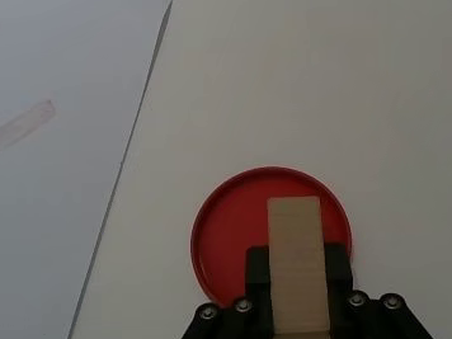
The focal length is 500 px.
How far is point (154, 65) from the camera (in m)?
0.254
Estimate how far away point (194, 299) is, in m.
0.202
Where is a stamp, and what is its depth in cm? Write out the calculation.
Position in the image: (295, 239)
Opposite edges: (269, 278), (325, 276)
Apparent span = √((325 - 269)² + (278 - 276)²) = 56 px
Physical span ≈ 1.8 cm
Distance from the camera = focal length × physical span / apparent span = 500 × 1.8 / 56 = 16.1 cm
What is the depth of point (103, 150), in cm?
23.3
